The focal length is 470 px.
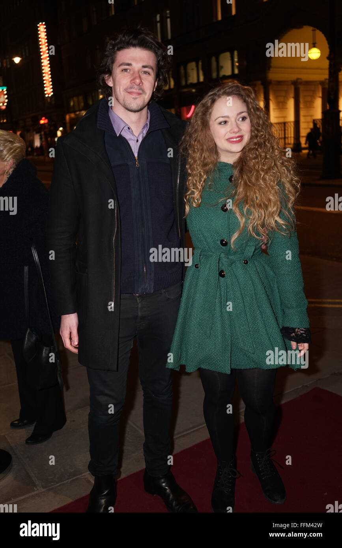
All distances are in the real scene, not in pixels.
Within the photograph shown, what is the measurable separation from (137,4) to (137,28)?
124ft

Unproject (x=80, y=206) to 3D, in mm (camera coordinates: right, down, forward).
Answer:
(-477, -354, 2484)

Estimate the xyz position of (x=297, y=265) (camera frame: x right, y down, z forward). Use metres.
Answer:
(0.69, -0.05, 2.56)

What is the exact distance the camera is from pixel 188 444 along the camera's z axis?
11.0ft

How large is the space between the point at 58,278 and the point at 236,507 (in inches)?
65.5

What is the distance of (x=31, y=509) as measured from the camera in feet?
9.17

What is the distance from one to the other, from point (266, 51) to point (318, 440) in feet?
85.9

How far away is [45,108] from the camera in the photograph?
55.6 metres

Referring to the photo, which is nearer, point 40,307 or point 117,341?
point 117,341

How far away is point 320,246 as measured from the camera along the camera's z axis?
863cm

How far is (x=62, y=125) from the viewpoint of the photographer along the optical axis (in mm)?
52406

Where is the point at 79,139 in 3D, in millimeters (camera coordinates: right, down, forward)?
(-474, -694, 2434)

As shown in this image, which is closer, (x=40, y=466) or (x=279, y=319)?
(x=279, y=319)

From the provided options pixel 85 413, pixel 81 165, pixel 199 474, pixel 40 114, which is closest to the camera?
pixel 81 165

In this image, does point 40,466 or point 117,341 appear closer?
point 117,341

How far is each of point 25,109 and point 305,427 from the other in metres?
66.9

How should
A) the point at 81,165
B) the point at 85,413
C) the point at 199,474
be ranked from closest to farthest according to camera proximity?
the point at 81,165 < the point at 199,474 < the point at 85,413

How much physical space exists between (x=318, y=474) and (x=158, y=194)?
1.99m

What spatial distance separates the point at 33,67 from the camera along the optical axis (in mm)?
58531

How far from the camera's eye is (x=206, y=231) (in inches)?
101

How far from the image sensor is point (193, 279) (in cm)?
264

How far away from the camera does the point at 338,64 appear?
72.1 feet

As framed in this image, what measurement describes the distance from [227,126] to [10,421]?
287cm
